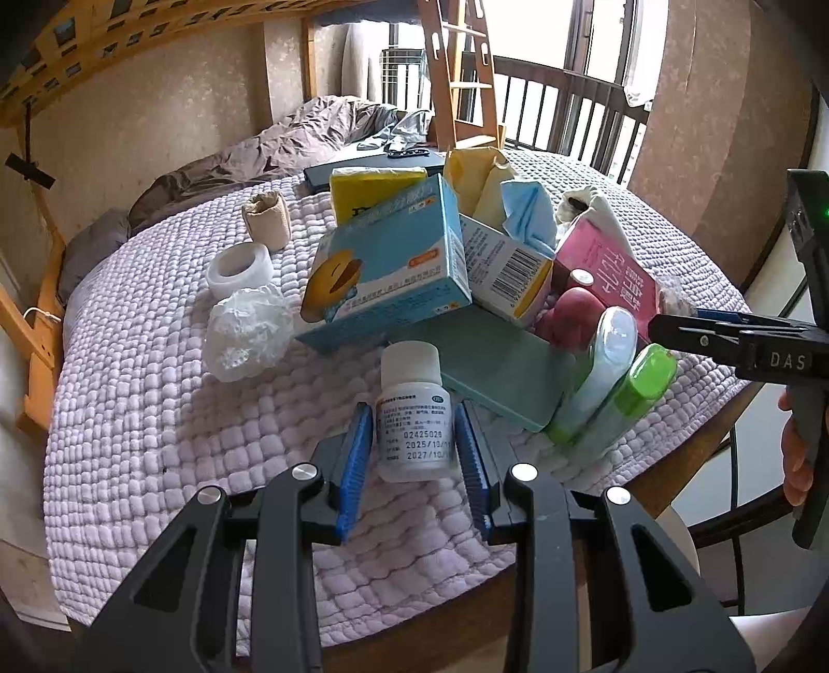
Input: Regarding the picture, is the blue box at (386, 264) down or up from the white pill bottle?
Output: up
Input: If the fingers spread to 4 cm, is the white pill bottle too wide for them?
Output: no
